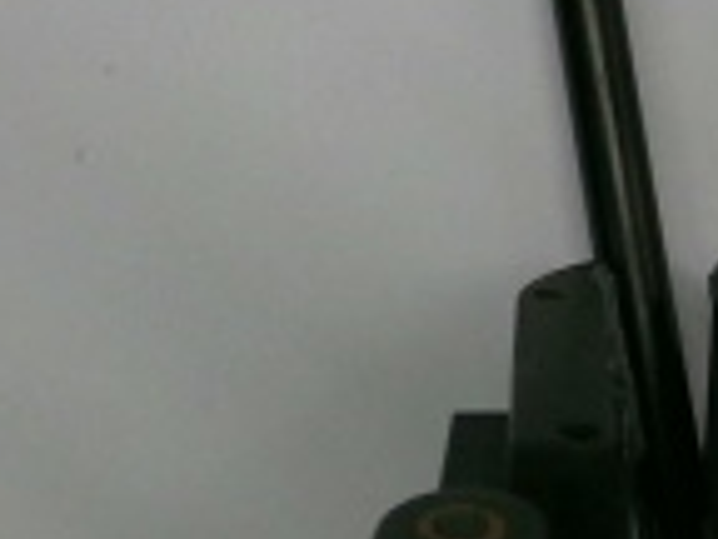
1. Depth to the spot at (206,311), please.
11.9 centimeters
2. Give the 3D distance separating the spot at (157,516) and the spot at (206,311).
2.2 centimeters
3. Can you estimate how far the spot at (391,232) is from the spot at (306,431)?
2.3 centimeters
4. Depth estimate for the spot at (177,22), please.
12.5 centimeters
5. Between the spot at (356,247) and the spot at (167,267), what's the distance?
2.0 centimeters
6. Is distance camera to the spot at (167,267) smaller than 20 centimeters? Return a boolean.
true
